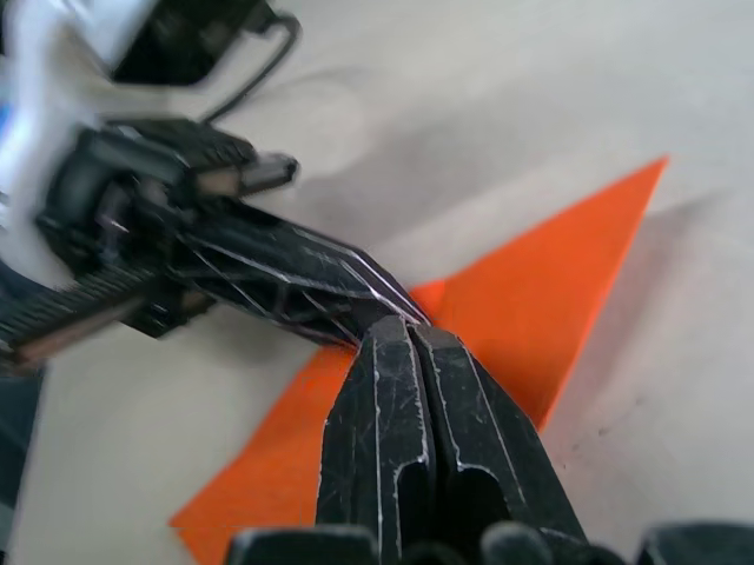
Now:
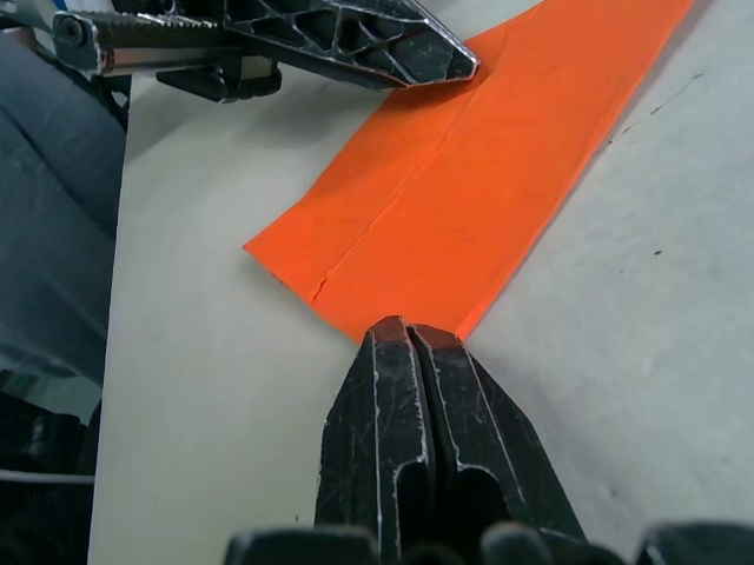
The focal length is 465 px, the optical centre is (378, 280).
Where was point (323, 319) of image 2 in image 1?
out of view
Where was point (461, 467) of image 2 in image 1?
on the gripper
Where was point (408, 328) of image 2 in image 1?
on the gripper
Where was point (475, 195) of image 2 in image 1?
hidden
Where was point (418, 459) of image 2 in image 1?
on the gripper
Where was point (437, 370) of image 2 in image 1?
on the gripper
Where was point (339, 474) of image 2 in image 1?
on the gripper
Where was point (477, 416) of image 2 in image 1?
on the gripper
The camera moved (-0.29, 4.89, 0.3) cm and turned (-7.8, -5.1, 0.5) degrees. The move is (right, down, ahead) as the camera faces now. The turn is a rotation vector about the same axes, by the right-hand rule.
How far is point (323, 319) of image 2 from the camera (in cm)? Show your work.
Match in image 1: out of view, so can't triangulate
Depth by eye ≈ 11.9 cm
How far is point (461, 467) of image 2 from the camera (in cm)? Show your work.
Match in image 1: it moves with the camera, so can't triangulate
Depth by eye ≈ 5.7 cm
